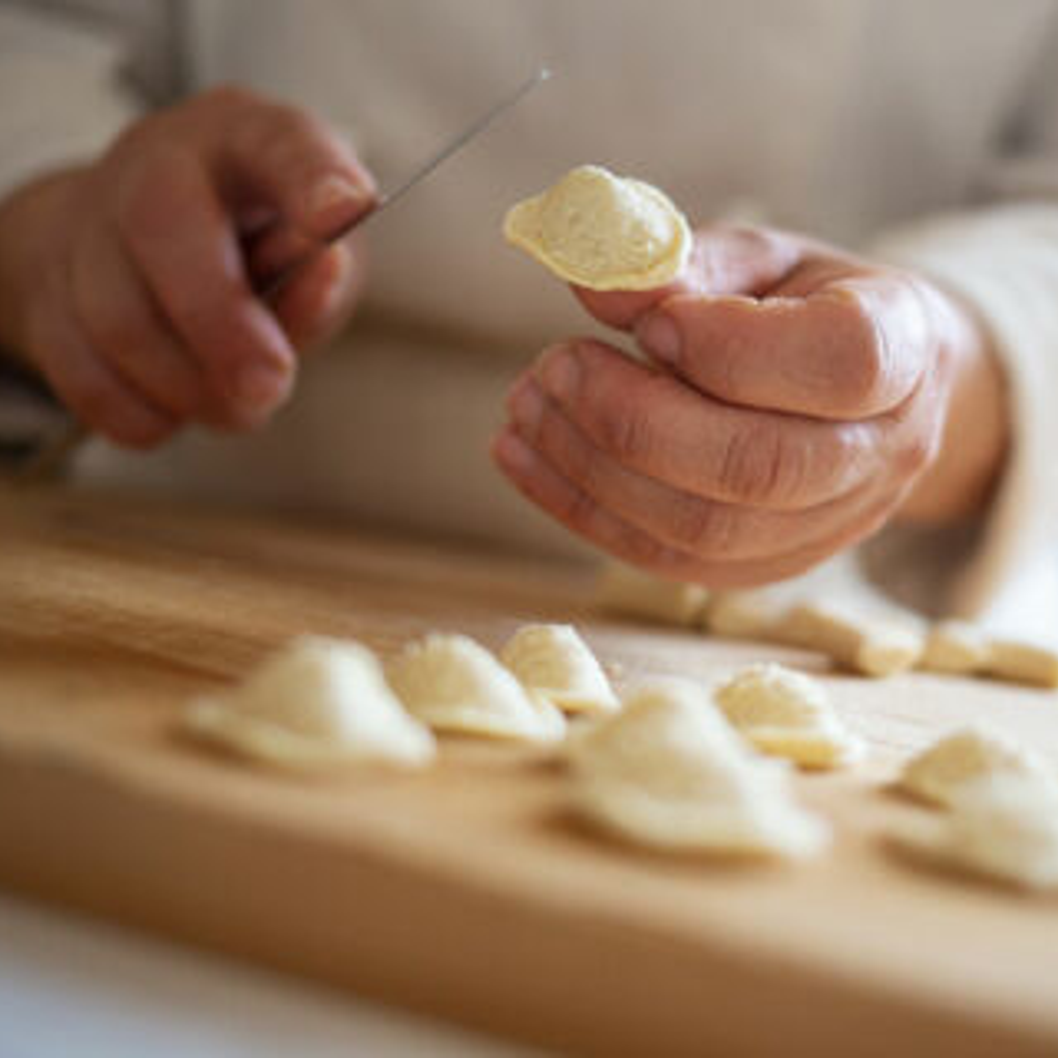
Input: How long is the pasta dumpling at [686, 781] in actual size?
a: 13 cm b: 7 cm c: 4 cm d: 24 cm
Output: c
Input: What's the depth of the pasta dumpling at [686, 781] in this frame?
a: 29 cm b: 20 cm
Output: a
